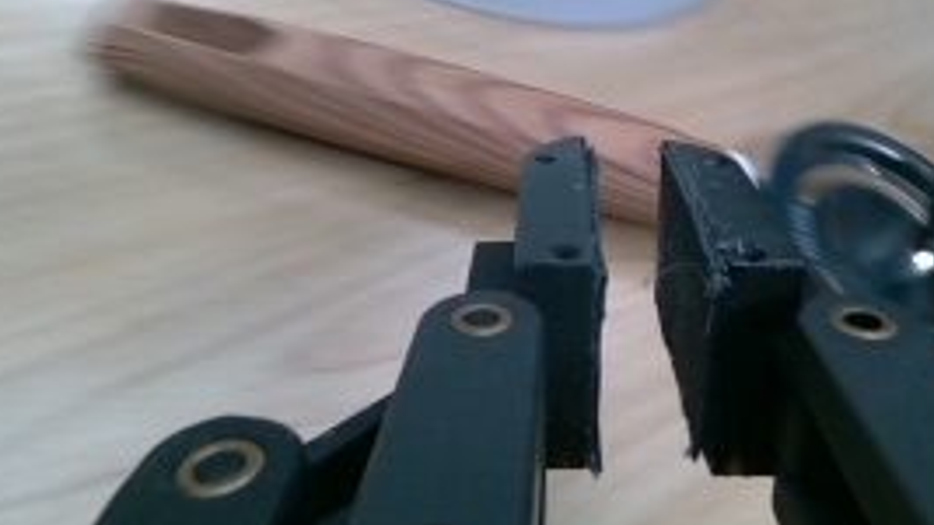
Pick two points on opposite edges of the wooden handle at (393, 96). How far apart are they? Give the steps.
True size ≈ 1.9 cm
Edges: (378, 155), (405, 54)
Size in pixels = √((405 − 378)² + (155 − 54)²) = 105 px
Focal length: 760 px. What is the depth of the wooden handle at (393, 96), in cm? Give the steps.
Depth = focal length × true size ÷ size in pixels = 760 × 1.9 ÷ 105 = 13.8 cm
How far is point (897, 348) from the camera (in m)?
0.055
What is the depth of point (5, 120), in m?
0.120
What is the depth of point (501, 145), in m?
0.139
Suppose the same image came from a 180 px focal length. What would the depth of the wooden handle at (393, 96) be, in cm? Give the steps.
Depth = focal length × true size ÷ size in pixels = 180 × 1.9 ÷ 105 = 3.3 cm
